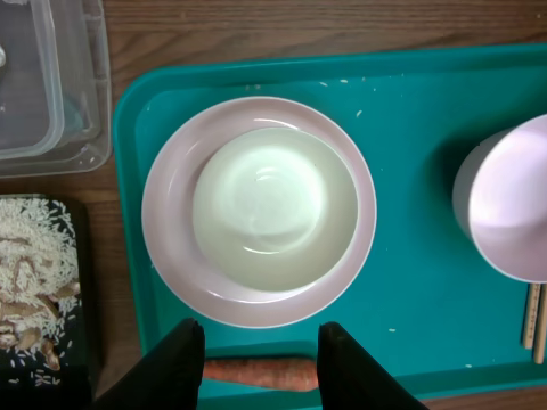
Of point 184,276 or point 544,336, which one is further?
point 544,336

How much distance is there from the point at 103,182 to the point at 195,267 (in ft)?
0.34

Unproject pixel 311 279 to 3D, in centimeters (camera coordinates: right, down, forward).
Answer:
(2.9, 5.7, 28.3)

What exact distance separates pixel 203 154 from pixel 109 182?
0.08 m

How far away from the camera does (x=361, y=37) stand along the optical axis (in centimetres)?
30.5

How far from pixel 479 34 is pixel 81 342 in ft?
1.41

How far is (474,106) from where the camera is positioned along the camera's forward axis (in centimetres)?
31.9

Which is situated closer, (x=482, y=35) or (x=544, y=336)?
(x=482, y=35)

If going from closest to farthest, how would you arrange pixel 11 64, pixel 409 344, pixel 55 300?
1. pixel 11 64
2. pixel 55 300
3. pixel 409 344

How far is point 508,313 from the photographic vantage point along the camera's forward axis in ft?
1.15

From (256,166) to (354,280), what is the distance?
13.3 cm

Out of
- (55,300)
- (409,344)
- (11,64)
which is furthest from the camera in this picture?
(409,344)

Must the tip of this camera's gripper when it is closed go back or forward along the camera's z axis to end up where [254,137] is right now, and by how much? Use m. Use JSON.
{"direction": "forward", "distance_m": 0.189}

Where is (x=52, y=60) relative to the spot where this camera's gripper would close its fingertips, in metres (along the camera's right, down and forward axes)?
(-0.112, -0.110, 0.095)

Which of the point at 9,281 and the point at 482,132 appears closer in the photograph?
the point at 9,281

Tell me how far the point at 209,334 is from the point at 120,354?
3.19 inches

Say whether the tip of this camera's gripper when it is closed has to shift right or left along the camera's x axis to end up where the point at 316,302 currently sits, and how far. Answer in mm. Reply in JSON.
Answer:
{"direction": "right", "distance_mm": 40}

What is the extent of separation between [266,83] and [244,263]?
5.73 inches

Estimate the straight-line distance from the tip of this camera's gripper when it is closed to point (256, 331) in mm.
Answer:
247

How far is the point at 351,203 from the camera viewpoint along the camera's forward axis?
0.935 feet

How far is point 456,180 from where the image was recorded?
310 mm

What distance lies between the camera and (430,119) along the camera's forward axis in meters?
0.32

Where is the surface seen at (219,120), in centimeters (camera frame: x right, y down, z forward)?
(-4.2, -6.6, 28.6)

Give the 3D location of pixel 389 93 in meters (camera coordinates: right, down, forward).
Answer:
(0.096, -0.092, 0.310)

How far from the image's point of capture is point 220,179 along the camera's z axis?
297 millimetres

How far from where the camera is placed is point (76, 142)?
0.941 feet

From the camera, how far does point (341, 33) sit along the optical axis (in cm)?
30.3
